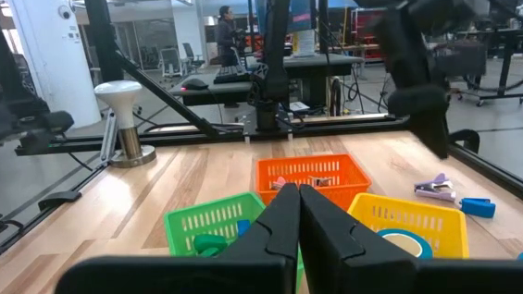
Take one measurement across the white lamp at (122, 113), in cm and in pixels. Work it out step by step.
Real span ≈ 18.0 cm
Edges: (116, 81), (134, 165)
Apparent span = √((134 - 116)² + (165 - 81)²) = 86 px
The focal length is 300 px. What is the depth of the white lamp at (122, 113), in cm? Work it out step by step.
Distance from the camera = focal length · real span / apparent span = 300 · 18.0 / 86 = 62.8 cm
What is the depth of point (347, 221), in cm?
7.4
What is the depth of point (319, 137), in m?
0.756
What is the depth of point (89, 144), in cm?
76.0
